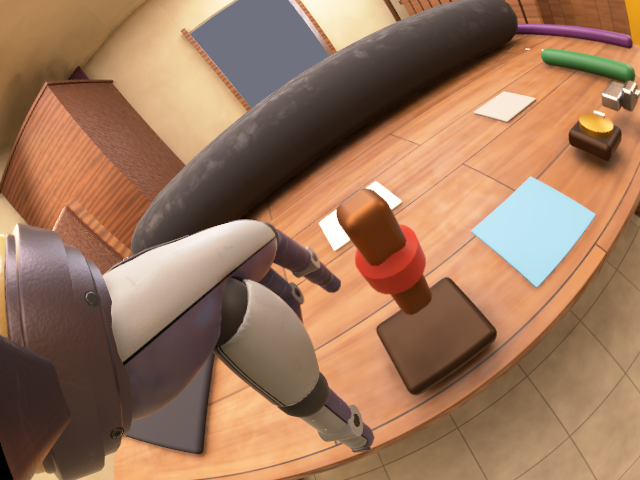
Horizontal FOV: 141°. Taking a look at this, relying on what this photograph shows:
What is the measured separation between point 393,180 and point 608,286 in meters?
1.03

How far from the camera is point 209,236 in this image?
0.292 feet

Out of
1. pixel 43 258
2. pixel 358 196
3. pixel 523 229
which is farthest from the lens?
pixel 523 229

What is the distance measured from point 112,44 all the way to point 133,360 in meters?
3.32

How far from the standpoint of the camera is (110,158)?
4.283 feet

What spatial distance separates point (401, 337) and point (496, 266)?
140 millimetres

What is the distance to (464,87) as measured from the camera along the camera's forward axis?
1.839 feet

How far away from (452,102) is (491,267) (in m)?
0.50

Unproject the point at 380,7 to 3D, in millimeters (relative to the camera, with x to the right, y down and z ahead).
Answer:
(693, -2662, 2067)

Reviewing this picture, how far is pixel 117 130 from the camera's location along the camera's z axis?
152.2 cm

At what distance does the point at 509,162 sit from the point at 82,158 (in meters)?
2.18

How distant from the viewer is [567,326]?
600 mm

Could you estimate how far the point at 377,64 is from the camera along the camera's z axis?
556mm

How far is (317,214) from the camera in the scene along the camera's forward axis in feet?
1.76

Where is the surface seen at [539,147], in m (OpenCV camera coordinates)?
(0.364, -0.153, 0.302)

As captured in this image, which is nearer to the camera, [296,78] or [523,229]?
[523,229]

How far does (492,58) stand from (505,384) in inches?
44.53

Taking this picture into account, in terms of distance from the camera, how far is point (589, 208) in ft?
0.65

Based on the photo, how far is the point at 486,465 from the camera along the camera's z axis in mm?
485

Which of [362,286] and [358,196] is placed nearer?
[358,196]

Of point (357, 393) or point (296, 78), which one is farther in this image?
point (296, 78)

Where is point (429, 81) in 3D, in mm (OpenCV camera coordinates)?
(331, -480, 635)

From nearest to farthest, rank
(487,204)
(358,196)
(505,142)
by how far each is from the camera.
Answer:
1. (358,196)
2. (487,204)
3. (505,142)
